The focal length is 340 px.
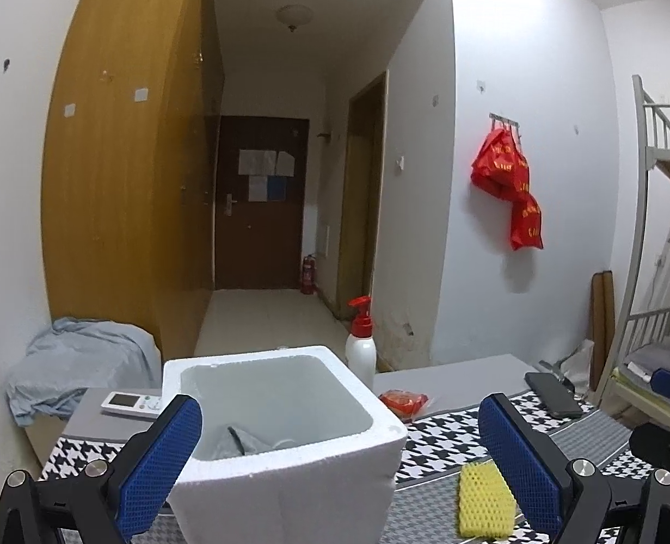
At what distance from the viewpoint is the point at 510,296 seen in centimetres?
161.0

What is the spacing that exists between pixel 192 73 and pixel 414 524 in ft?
7.000

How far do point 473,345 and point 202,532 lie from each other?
1.673m

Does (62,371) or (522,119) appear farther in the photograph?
(522,119)

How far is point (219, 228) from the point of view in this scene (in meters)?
3.639

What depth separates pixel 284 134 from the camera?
3611 mm

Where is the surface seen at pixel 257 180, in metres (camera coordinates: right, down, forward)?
(-0.873, -1.049, 3.649)

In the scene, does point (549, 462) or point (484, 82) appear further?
point (484, 82)

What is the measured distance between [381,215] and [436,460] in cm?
187.7

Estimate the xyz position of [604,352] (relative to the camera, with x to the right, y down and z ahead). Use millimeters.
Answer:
(1922, 529, 1760)

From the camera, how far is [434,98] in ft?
4.864

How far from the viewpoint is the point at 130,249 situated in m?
1.201

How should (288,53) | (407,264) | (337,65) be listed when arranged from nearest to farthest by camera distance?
(407,264), (288,53), (337,65)

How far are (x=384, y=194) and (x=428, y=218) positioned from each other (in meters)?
0.566

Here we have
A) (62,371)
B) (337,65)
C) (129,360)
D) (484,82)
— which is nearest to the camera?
(62,371)

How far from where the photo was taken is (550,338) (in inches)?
70.31

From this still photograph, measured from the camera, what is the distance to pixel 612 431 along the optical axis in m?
0.389

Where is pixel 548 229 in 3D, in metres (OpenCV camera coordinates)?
(1.190, -0.262, 1.597)

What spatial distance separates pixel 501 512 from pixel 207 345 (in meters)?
2.356

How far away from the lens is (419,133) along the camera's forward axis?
5.398ft

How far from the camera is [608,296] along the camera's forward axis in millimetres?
1793

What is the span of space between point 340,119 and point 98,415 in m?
3.146

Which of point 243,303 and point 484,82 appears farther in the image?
point 243,303
